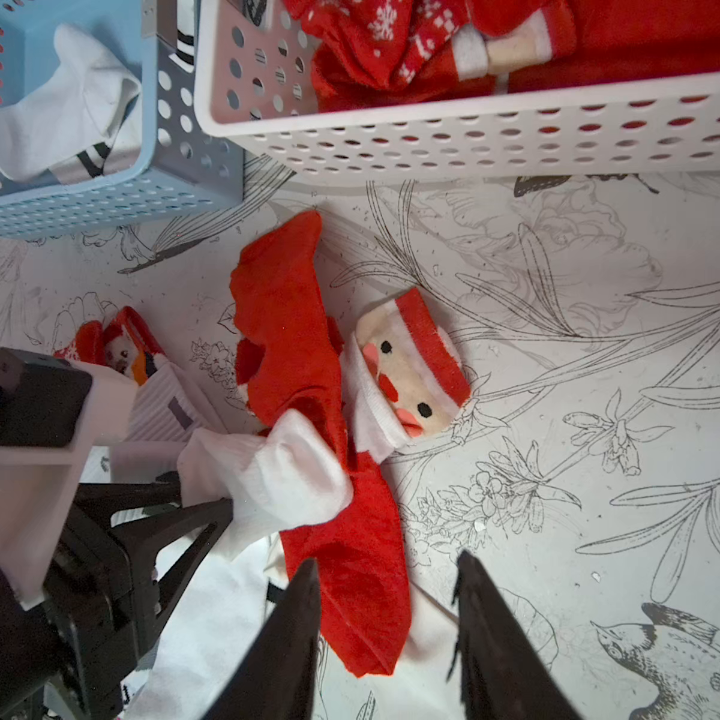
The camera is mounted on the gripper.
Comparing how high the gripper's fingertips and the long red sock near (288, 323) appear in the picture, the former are lower.
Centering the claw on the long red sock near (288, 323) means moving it 5.5 centimetres to the left and 0.2 centimetres up.
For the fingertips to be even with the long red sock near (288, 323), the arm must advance 14.2 centimetres.
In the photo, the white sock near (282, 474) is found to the left of the gripper.
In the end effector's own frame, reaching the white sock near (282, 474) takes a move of 5.9 centimetres to the left, 6.7 centimetres down and 10.8 centimetres forward.
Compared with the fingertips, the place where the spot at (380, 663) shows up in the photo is lower.
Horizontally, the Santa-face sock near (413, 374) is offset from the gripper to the right.
